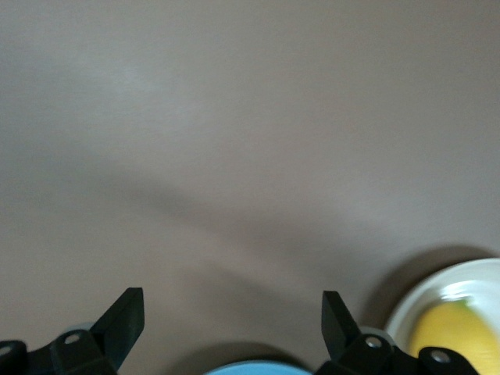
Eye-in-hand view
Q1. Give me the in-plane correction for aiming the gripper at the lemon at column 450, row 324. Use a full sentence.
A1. To center the lemon at column 450, row 324 on the tool axis, the gripper moves 18.5 centimeters to the right and 6.5 centimeters down.

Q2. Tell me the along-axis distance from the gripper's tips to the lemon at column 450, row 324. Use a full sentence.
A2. Ignoring sideways offset, the lemon at column 450, row 324 is ahead of the fingertips along the tool axis by 9.6 centimeters.

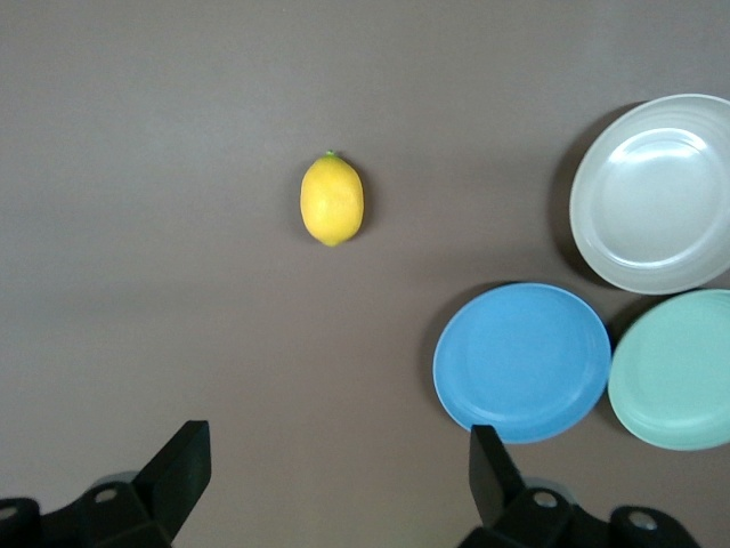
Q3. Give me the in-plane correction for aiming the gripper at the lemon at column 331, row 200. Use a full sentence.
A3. To center the lemon at column 331, row 200 on the tool axis, the gripper moves 2.5 centimeters to the left and 11.4 centimeters up.

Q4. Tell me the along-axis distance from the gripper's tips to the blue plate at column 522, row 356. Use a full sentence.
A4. Ignoring sideways offset, the blue plate at column 522, row 356 is ahead of the fingertips along the tool axis by 34.5 centimeters.

